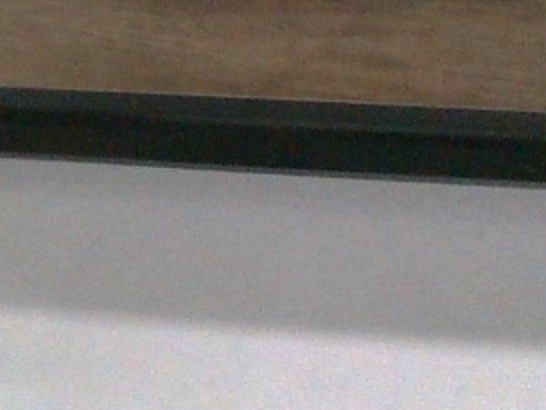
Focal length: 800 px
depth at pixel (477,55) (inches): 37.3
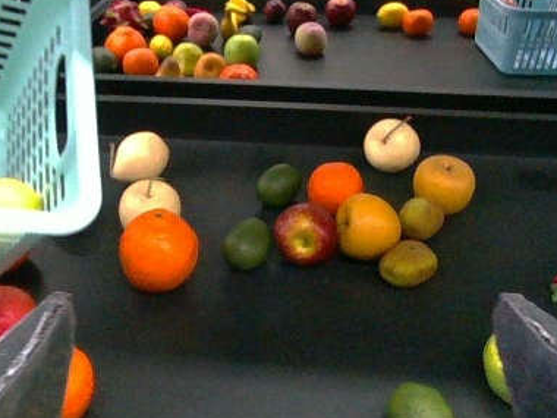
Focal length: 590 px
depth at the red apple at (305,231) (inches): 29.0
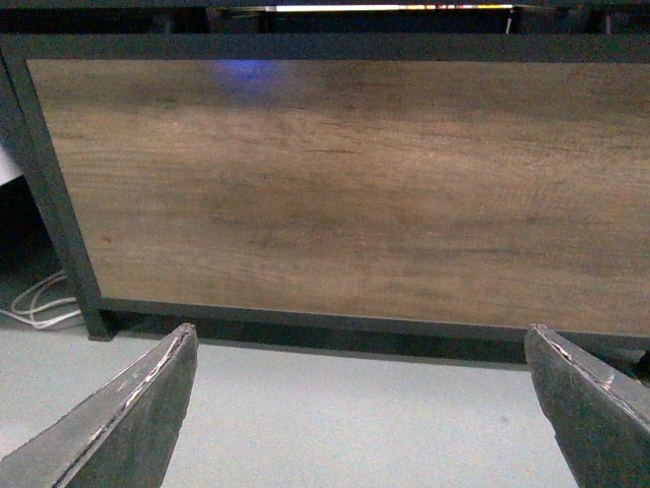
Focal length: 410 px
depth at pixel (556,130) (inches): 19.5
